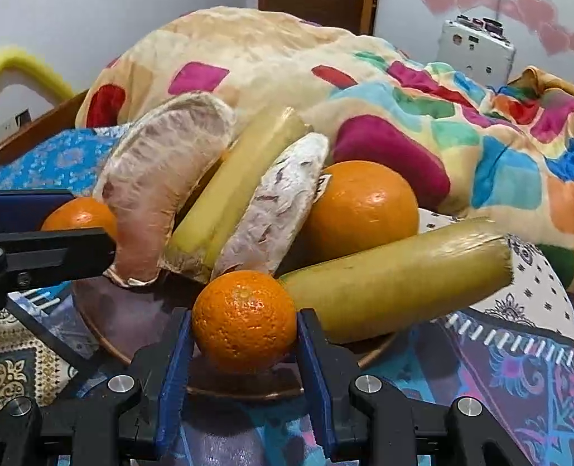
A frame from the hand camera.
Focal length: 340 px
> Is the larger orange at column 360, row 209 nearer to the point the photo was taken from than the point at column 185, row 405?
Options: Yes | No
No
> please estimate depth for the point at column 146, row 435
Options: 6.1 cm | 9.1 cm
6.1 cm
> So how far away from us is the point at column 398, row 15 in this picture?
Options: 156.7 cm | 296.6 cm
156.7 cm
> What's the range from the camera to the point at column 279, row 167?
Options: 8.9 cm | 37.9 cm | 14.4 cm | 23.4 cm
14.4 cm
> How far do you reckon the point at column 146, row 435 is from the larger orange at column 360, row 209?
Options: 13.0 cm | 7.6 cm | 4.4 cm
13.0 cm
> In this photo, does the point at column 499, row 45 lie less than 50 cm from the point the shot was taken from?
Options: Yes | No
No
